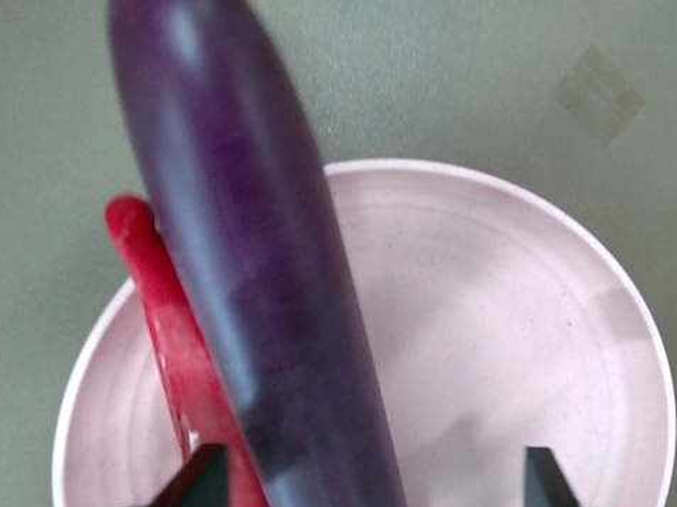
**Determine the lateral and vertical displacement of the end effector required to align it with the pink plate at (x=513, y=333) in the end effector's frame.**
46 millimetres right, 31 millimetres up

**Give the distance from the end effector fingertips to the small pale scrap.**
about 144 millimetres

**How far in front of the tool tip does the pink plate sit along the tool axis, ignoring sideways offset?**
about 35 millimetres

**quick check: the long glossy purple eggplant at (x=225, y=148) left or right of the tool tip**
left

